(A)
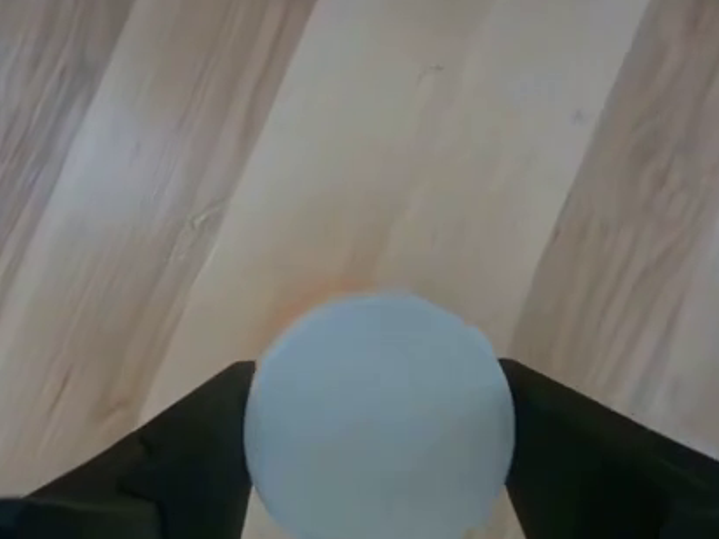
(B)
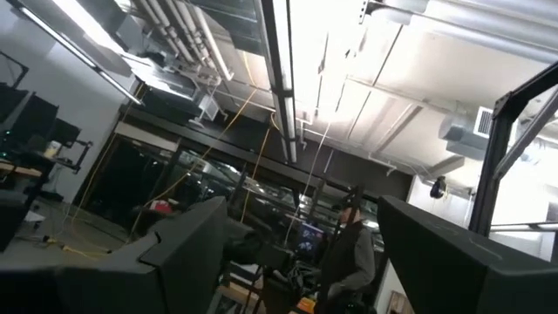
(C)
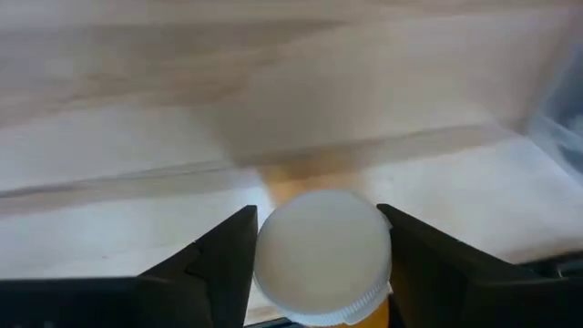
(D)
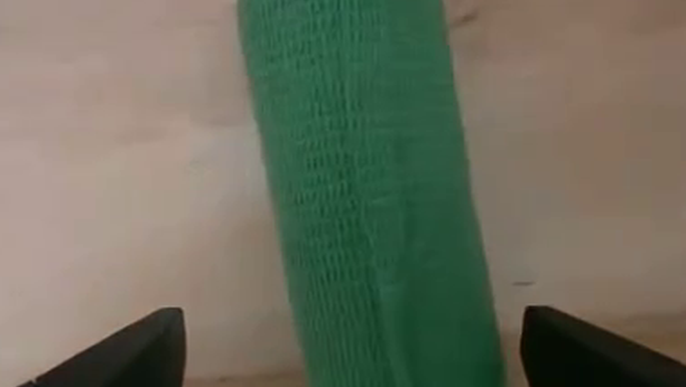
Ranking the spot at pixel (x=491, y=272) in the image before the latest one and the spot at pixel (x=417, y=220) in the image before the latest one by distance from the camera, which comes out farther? the spot at pixel (x=417, y=220) in the image before the latest one
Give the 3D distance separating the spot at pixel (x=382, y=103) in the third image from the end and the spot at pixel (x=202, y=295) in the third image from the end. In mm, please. 3709 mm
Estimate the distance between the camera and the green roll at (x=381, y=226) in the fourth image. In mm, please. 98 mm
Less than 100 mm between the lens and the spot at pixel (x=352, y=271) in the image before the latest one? yes
